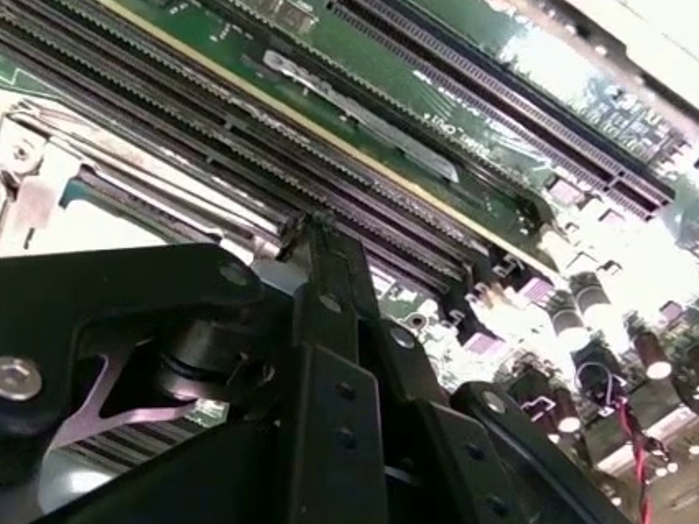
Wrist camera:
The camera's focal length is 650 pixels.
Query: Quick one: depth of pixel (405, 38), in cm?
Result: 13.8cm
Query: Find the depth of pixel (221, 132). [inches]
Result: 6.1in
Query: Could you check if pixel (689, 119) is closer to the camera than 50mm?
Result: no
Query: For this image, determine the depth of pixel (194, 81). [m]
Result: 0.152m
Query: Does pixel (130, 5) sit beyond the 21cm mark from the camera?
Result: no
